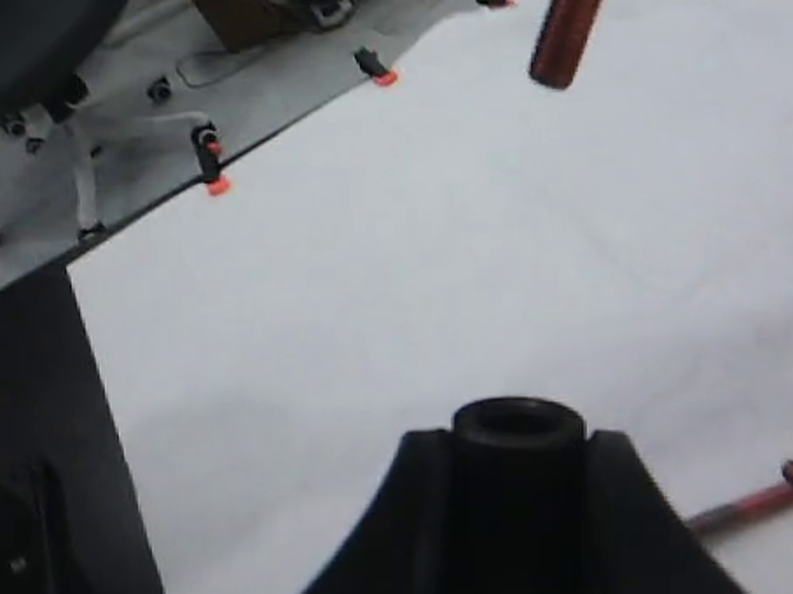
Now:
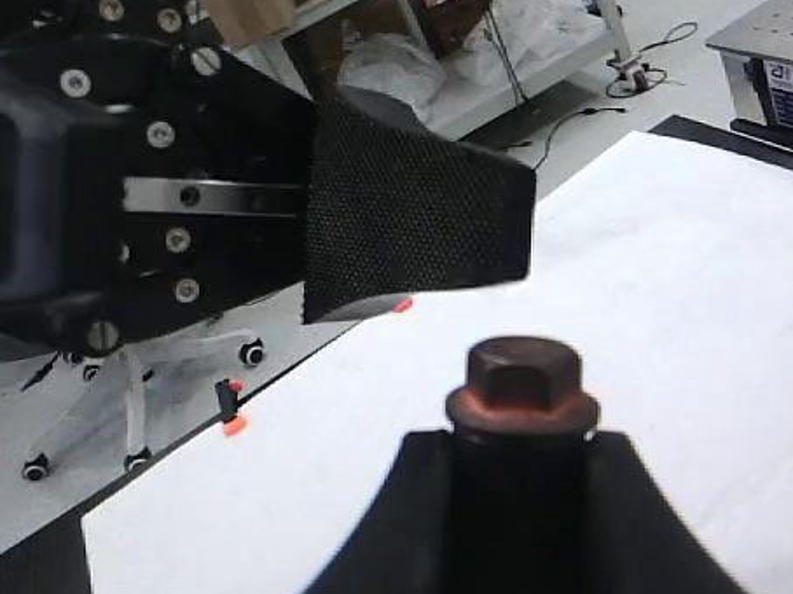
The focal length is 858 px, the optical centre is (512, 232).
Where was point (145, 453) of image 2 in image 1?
[99, 227]
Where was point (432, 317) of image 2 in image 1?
[419, 94]
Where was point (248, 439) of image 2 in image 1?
[232, 202]
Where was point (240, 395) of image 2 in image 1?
[220, 159]
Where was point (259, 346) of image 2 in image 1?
[211, 130]
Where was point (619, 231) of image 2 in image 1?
[617, 16]
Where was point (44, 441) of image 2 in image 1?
out of view
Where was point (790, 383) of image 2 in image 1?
[784, 169]
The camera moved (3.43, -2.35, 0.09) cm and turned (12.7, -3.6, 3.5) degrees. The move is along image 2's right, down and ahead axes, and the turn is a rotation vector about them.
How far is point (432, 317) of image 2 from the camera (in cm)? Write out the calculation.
Match in image 1: (419, 94)
Lens distortion: small
Without the rotation = (419, 94) rotated by (-12.7, 3.6, -3.5) degrees = (472, 290)
Parallax in x = 472 - 432 = 40 px
Pixels from centre = 472 - 512 = -40 px
Depth = (focal length * move right - pixels from centre * move ahead) / parallax = (858 * 3.43 - (-40) * 0.09) / 40 = (2942.94 - (-3.6)) / 40 = 2946.54 / 40 = 73.7 cm
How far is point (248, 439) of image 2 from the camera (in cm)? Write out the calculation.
Match in image 1: (232, 202)
Lens distortion: small
Without the rotation = (232, 202) rotated by (-12.7, 3.6, -3.5) degrees = (291, 409)
Parallax in x = 291 - 248 = 43 px
Pixels from centre = 291 - 512 = -221 px
Depth = (focal length * move right - pixels from centre * move ahead) / parallax = (858 * 3.43 - (-221) * 0.09) / 43 = (2942.94 - (-19.89)) / 43 = 2962.83 / 43 = 68.9 cm
